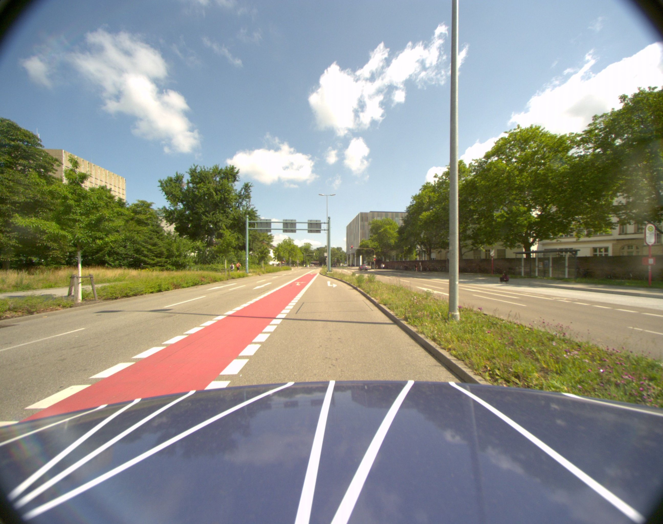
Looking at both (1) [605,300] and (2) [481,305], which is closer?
(2) [481,305]

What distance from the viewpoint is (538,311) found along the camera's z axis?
8148 millimetres

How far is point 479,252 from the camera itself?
45902mm

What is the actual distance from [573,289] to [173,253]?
38.5 metres

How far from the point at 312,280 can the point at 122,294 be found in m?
13.7

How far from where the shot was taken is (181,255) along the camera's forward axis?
29750mm

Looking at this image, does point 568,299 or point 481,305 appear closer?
point 481,305

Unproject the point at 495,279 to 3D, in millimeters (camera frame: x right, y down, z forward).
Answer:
(15452, 1437, 22088)

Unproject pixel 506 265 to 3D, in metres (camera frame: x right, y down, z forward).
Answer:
(23.42, 0.17, 31.45)

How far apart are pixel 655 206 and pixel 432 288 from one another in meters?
21.3

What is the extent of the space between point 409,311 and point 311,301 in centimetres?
482

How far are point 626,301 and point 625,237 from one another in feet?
163

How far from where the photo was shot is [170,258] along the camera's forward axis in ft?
96.7

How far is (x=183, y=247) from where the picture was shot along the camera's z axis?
29.3m

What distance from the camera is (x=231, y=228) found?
40.2 meters

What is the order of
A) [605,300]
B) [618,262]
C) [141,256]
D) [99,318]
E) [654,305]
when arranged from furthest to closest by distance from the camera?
[141,256] > [618,262] > [605,300] > [654,305] > [99,318]

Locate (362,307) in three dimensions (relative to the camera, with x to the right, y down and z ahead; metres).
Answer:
(1.12, 1.61, 8.76)

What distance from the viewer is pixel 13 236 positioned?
15.4 metres

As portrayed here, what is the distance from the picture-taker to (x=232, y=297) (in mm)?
12175

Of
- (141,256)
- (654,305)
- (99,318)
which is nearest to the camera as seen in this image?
(99,318)

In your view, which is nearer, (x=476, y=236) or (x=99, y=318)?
(x=99, y=318)

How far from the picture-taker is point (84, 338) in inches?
229

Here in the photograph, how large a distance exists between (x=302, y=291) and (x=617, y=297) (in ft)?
54.1
